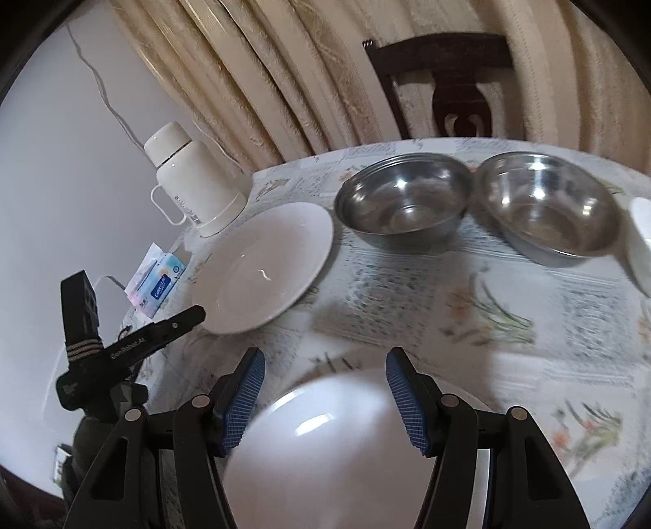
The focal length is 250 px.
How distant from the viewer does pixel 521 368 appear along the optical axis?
0.131m

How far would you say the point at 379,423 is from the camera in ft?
0.506

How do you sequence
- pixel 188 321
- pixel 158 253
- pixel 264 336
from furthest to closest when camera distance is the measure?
pixel 158 253 → pixel 264 336 → pixel 188 321

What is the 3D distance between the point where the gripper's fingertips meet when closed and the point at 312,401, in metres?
0.056

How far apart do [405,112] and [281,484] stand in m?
0.816

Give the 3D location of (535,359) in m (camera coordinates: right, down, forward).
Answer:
(0.151, 0.053, 0.128)

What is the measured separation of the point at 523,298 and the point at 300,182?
0.408m

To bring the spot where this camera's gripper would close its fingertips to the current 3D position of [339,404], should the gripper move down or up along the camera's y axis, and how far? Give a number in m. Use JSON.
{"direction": "down", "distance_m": 0.046}

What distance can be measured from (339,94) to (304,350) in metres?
0.695

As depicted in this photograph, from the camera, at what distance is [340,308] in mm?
231

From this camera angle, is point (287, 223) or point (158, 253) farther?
point (158, 253)

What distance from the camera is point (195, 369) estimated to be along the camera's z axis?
25.8 cm

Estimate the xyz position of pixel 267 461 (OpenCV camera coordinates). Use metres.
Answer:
(-0.045, 0.133, 0.153)

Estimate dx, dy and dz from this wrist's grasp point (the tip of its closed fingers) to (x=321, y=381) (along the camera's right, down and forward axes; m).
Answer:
(-0.005, 0.027, 0.031)

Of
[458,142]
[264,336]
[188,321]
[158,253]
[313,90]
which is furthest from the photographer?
[313,90]

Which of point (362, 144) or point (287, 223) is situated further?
point (362, 144)

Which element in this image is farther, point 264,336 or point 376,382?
point 264,336

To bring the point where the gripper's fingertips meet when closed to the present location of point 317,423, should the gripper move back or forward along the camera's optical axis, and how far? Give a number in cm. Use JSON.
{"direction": "forward", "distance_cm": 3.3}

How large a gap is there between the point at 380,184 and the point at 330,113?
484mm

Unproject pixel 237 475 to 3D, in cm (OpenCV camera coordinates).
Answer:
(-6.7, 14.1, 13.9)

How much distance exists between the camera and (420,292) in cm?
20.6

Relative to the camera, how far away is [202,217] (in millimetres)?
435

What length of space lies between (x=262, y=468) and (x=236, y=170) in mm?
1133

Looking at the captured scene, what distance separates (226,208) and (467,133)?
616 mm

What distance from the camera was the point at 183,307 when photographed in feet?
1.158

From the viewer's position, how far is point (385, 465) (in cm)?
13.4

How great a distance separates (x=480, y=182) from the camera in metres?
0.186
